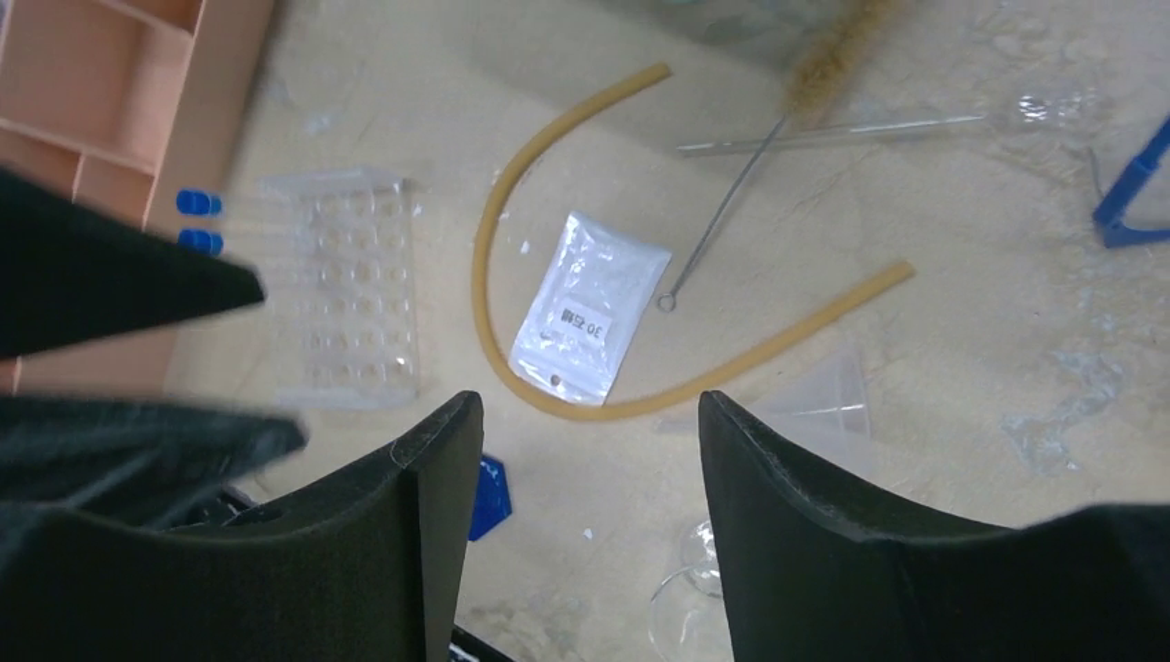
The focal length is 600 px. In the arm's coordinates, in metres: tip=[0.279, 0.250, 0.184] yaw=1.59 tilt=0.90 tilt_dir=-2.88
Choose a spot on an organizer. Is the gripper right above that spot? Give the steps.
Organizer: pixel (123, 69)
Where the gripper would land: (684, 358)
Gap right in the image ≈ -0.335 m
Gap up in the image ≈ 0.170 m
Image right, in the arm's axes = (cos(yaw), sin(yaw)) = (cos(1.59), sin(1.59)) = (-0.019, 1.000)
Image up, in the arm's axes = (-sin(yaw), cos(yaw)) = (-1.000, -0.019)
Move = gap right * image right + gap up * image up = -0.335 * (-0.019, 1.000) + 0.170 * (-1.000, -0.019) = (-0.164, -0.338) m
Goal = tip + move = (0.279, 0.250) + (-0.164, -0.338) = (0.115, -0.088) m
Length of the move = sqrt((-0.164)^2 + (-0.338)^2) = 0.376 m
Lined up (within 0.02 m)? 0.376 >= 0.02, so no
